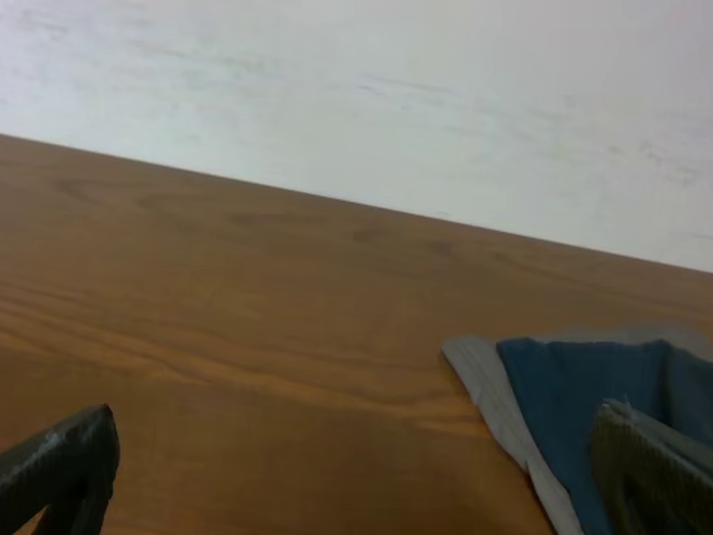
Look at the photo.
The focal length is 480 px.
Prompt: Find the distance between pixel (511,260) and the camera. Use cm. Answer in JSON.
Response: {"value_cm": 56.3}

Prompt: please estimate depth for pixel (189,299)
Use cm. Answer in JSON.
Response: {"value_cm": 40.2}

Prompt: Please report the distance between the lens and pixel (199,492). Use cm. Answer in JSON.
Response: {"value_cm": 25.9}

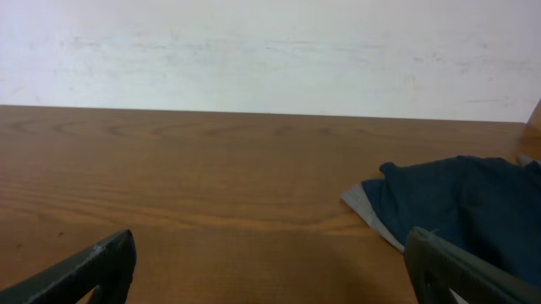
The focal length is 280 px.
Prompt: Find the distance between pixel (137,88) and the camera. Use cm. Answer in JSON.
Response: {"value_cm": 60.7}

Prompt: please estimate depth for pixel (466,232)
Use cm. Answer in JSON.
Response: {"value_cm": 30.6}

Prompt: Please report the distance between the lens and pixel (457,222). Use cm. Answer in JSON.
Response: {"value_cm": 32.1}

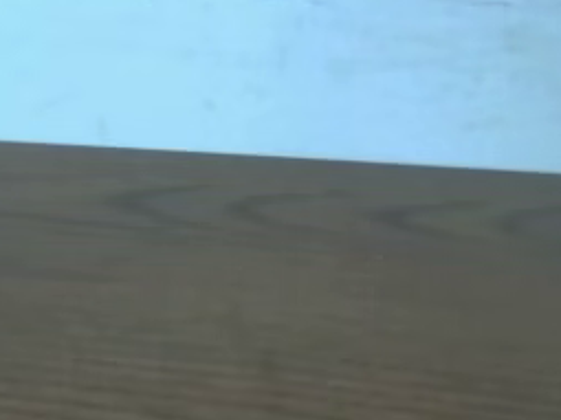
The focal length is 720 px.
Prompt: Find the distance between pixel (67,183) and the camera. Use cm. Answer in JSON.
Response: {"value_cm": 54.3}

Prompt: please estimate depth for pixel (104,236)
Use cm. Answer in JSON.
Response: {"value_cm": 47.7}

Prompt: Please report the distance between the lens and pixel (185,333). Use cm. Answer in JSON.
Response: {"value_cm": 39.6}

